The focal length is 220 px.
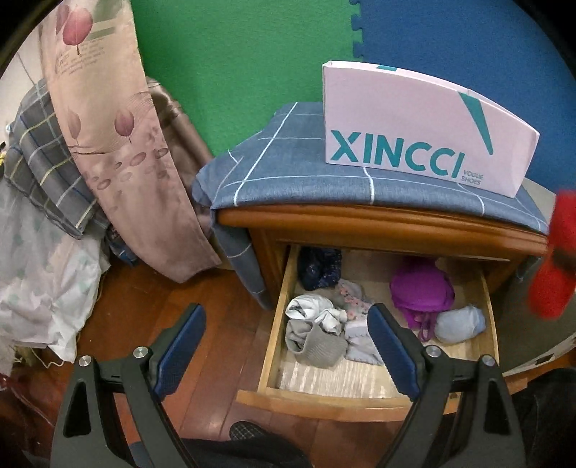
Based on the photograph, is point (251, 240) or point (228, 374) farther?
point (228, 374)

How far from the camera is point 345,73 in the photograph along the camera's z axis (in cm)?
16.0

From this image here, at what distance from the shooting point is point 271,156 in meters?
0.269

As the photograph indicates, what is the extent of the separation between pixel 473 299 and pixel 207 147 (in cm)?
79.4

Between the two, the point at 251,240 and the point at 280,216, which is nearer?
the point at 280,216

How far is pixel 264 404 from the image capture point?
0.175 m

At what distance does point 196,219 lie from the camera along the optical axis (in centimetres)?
57.9

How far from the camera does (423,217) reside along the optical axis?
0.604 feet

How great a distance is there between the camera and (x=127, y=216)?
19.79 inches

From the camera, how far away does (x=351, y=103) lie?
184 millimetres

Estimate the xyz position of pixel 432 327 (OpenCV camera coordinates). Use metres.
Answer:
(0.242, 0.139, 0.294)

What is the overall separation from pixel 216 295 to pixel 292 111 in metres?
0.590

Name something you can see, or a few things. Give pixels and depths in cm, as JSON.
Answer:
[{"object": "light blue roll", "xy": [461, 324], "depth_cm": 26.3}, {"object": "blue checked cloth", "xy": [281, 173], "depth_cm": 22.7}, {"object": "pink XINCCI shoe box", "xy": [425, 130], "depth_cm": 17.9}, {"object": "floral curtain", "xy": [119, 144], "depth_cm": 41.8}]

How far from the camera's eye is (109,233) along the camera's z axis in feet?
2.151

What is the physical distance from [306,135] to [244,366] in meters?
0.575

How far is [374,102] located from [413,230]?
5.25 inches

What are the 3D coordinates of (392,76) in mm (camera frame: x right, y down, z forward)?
(99, -158, 147)
